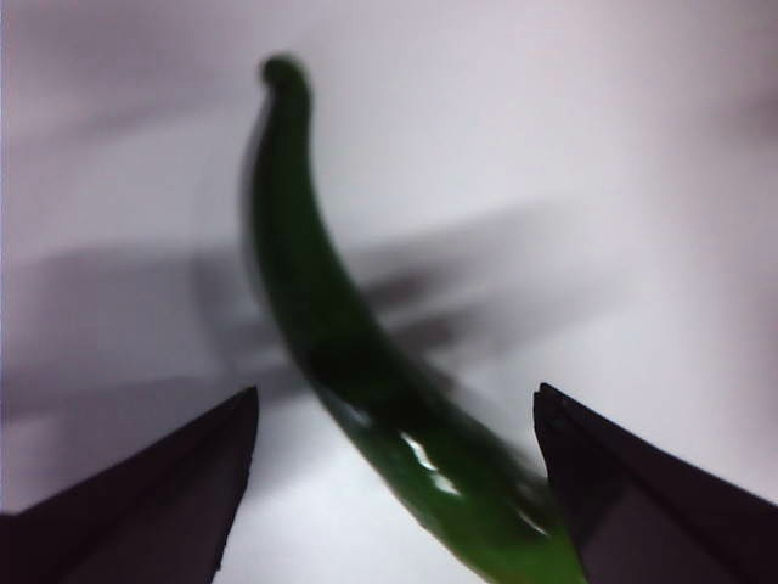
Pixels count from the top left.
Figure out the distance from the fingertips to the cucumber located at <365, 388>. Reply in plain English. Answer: The cucumber located at <365, 388> lies roughly 0.010 meters from the fingertips.
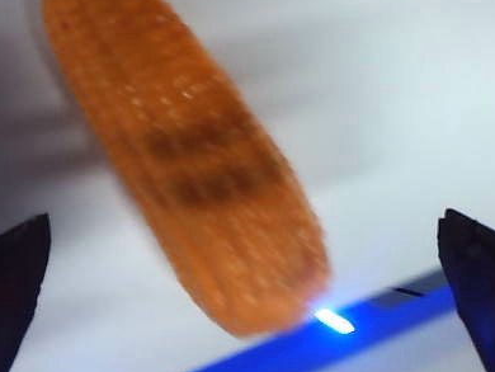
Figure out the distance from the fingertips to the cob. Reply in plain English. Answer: The cob lies roughly 0.033 meters from the fingertips.
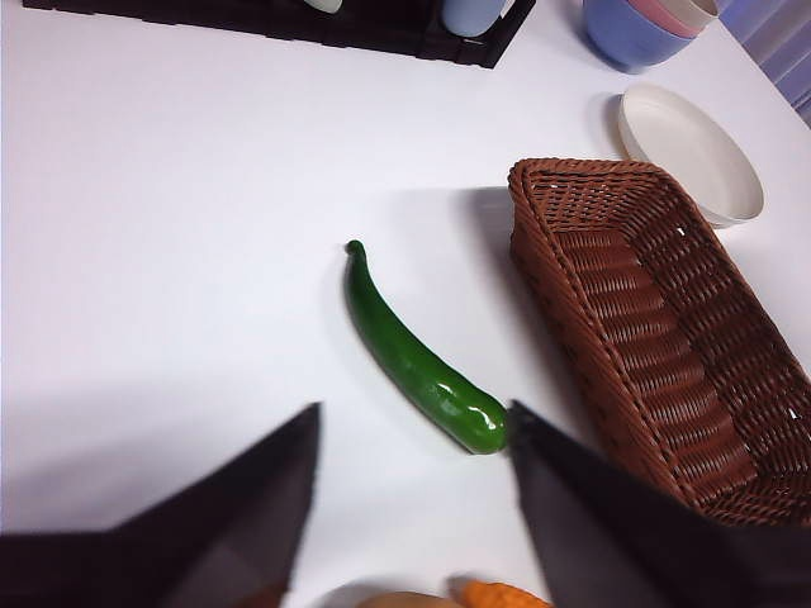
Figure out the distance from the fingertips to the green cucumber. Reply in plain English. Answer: The green cucumber lies roughly 0.195 meters from the fingertips.
